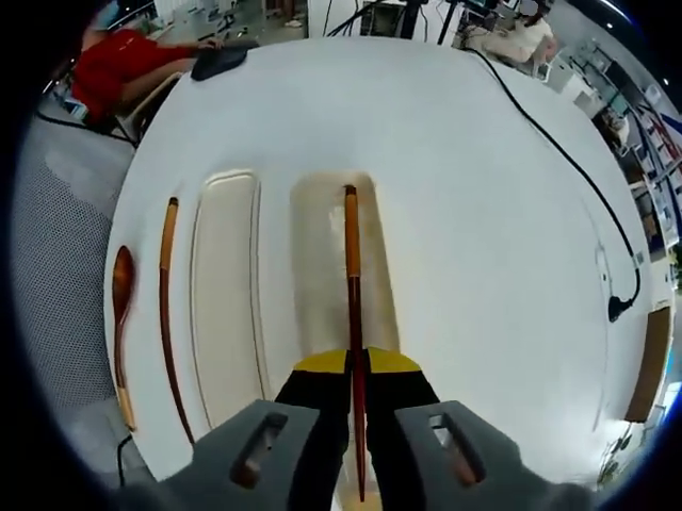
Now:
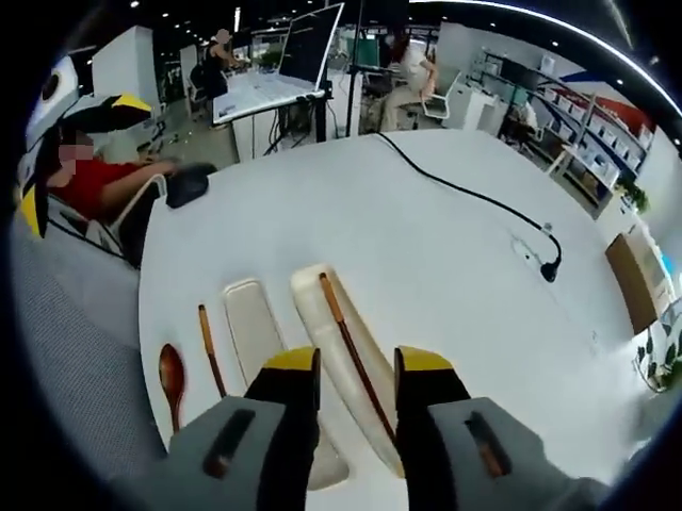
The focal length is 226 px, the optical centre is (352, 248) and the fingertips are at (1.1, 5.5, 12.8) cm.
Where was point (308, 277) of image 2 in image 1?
[328, 186]
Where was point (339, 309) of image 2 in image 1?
[358, 244]
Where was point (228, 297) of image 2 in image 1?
[208, 191]
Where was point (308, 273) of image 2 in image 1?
[331, 181]
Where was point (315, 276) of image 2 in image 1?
[340, 187]
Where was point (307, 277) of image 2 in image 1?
[327, 186]
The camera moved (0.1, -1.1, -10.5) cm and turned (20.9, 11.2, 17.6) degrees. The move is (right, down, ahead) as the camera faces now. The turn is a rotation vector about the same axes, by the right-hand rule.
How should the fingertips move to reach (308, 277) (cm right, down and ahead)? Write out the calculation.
Match in image 1: (328, 186)
Lens distortion: small
Without the rotation = (328, 186) rotated by (-20.9, -11.2, -17.6) degrees = (278, 285)
Shift in x = 278 - 308 = -30 px
Pixels from centre = 278 - 352 = -74 px
Depth = (focal length × move right - pixels from centre × move ahead) / shift = (226 × 0.1 - (-74) × (-10.5)) / (-30) = (22.6 - 777) / (-30) = -754.4 / (-30) = 25.1 cm
Right of the camera = (x - centre x) × depth / focal length = (308 - 352) × 25.1 / 226 = -4.9 cm
Down from the camera = (y - centre y) × depth / focal length = (277 - 248) × 25.1 / 226 = 3.2 cm
Offset = (right, down, depth) - fingertips = (-4.9, 3.2, 25.1) - (1.1, 5.5, 12.8) = (-6.0, -2.3, 12.3) cm
Between the fingers? no
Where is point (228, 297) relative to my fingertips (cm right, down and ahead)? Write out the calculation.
Match in image 1: (208, 191)
Lens distortion: noticeable, but triangulation still works here
Without the rotation = (208, 191) rotated by (-20.9, -11.2, -17.6) degrees = (135, 334)
Shift in x = 135 - 228 = -93 px
Pixels from centre = 135 - 352 = -217 px
Depth = (focal length × move right - pixels from centre × move ahead) / shift = (226 × 0.1 - (-217) × (-10.5)) / (-93) = (22.6 - 2278.5) / (-93) = -2255.9 / (-93) = 24.3 cm
Right of the camera ≈ -15.3 cm
Down from the camera ≈ 6.1 cm
Offset = (right, down, depth) - fingertips = (-15.3, 6.1, 24.3) - (1.1, 5.5, 12.8) = (-16.4, 0.6, 11.5) cm
Between the fingers? no
